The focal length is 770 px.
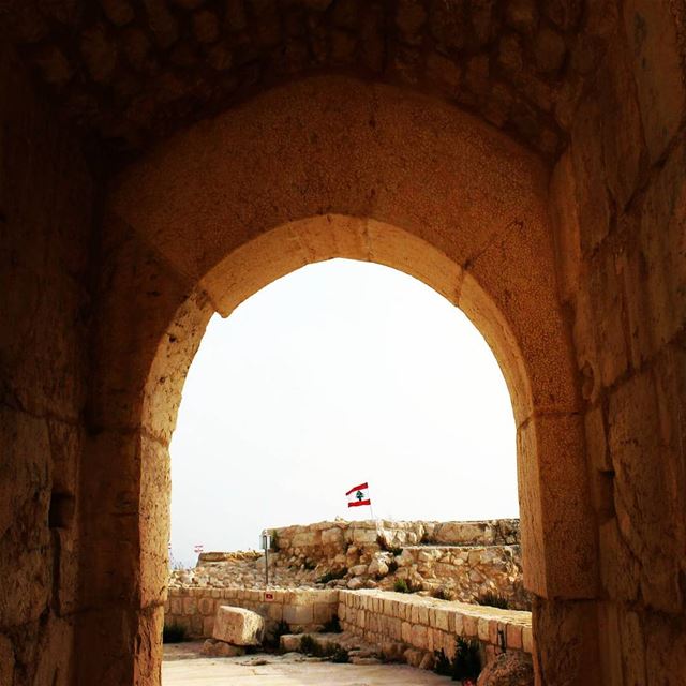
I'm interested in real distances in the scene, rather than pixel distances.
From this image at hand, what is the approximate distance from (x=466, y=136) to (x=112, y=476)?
86.1 inches

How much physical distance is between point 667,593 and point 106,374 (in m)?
2.39

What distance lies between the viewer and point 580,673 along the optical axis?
298cm

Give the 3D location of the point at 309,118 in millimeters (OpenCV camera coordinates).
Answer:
(-158, -1052, 3609)

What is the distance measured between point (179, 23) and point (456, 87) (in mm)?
1213

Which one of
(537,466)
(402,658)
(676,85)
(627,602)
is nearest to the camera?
(676,85)

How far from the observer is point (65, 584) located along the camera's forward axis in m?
3.04

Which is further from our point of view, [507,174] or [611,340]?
[507,174]

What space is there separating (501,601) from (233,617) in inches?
136

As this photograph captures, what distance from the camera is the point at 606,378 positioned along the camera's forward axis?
2889 millimetres

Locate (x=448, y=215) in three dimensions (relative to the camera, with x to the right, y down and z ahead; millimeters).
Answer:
(478, -575, 3488)

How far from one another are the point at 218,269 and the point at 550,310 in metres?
1.51

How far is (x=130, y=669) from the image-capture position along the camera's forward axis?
3.16m

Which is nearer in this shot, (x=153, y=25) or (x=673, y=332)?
(x=673, y=332)

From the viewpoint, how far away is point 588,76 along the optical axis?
2.81 metres

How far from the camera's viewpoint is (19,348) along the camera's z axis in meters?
2.79

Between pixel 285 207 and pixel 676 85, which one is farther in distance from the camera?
pixel 285 207

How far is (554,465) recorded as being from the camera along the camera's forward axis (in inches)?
125

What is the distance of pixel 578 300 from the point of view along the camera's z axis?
125 inches

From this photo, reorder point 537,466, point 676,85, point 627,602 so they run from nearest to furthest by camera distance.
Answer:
point 676,85
point 627,602
point 537,466

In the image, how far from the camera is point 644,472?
2484mm

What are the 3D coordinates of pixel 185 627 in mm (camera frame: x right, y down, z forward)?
(-2373, 4300, 11641)

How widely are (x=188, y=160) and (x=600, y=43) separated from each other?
1886mm
